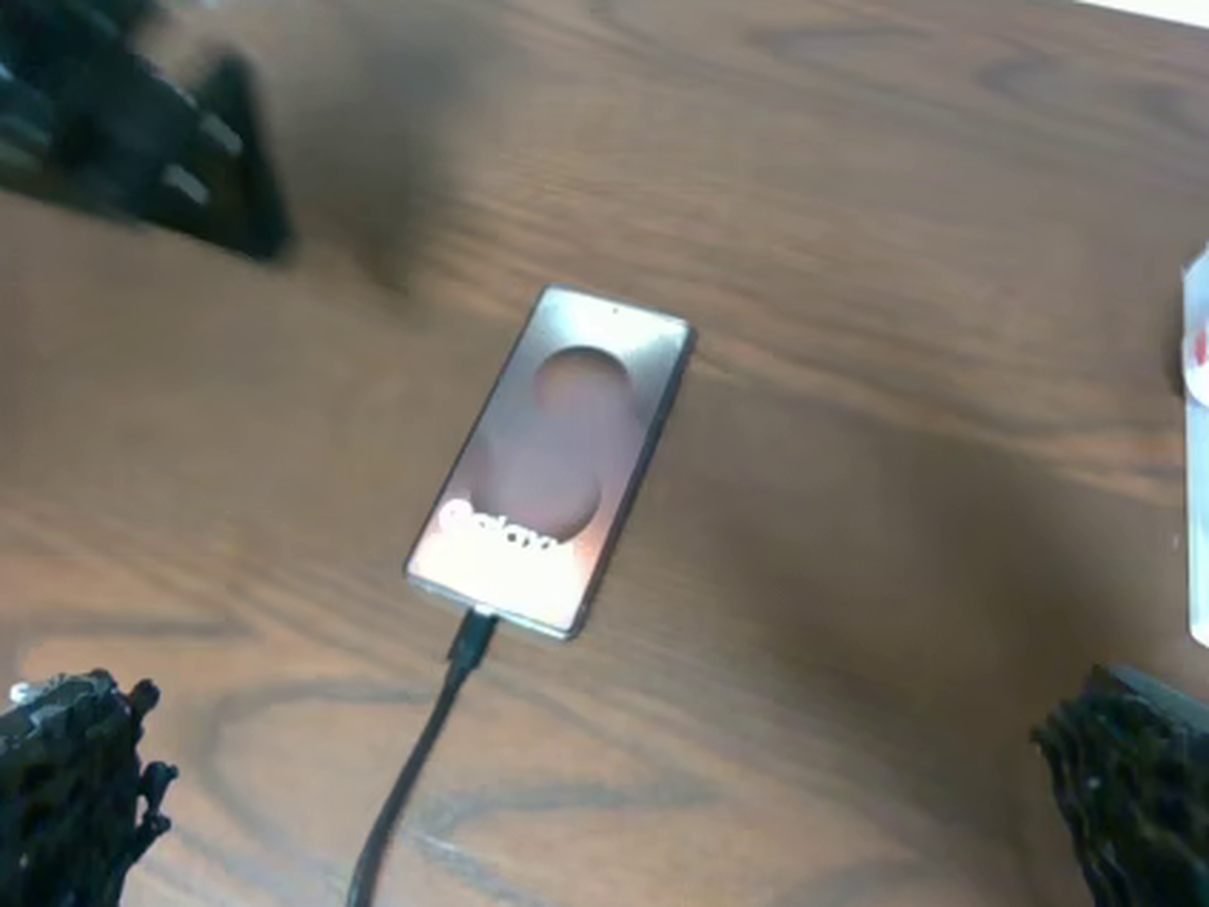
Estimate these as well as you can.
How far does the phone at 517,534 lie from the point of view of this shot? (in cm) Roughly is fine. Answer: 40 centimeters
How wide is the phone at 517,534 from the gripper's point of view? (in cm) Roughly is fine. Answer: 8 centimeters
